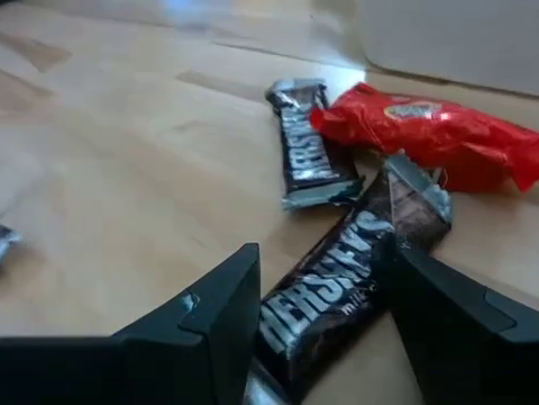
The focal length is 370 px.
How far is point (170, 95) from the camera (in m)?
0.208
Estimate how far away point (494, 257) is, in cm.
10.6
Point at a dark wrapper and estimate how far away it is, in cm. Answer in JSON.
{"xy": [320, 307], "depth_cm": 9.6}
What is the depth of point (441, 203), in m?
0.110
